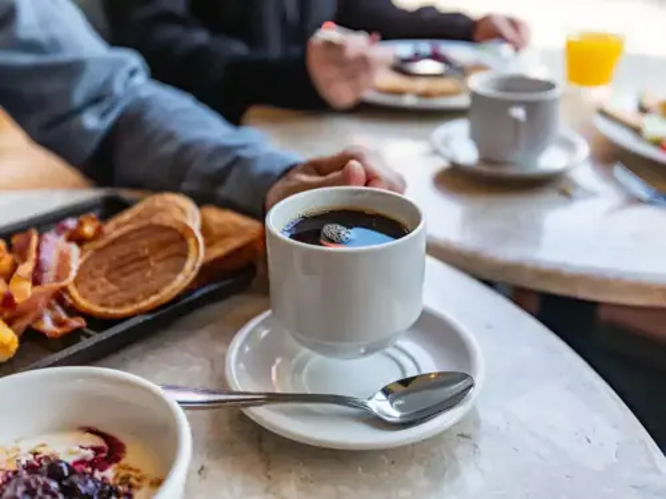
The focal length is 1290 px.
How wide must the gripper open to fit around the white coffee cup at <345, 276>? Roughly is fine. Don't use digits.
Answer: Three inches.
Please tell me how long the saucer under mug at <348, 378> is. Roughly is fine. Don't use digits.
Answer: Six inches.
Kindly provide the distance between the white coffee cup at <345, 276> and the metal spoon at <381, 403>. Roughly is fine. Don't use digits.
Answer: Three inches.
Is the white coffee cup at <345, 276> nearer to the camera than the plate with pastry at <433, 73>, or the other way round?
Answer: The white coffee cup.
The pastry on plate at <136, 269> — depth? Roughly is fine. Don't use digits.
Answer: Thirty-three inches.
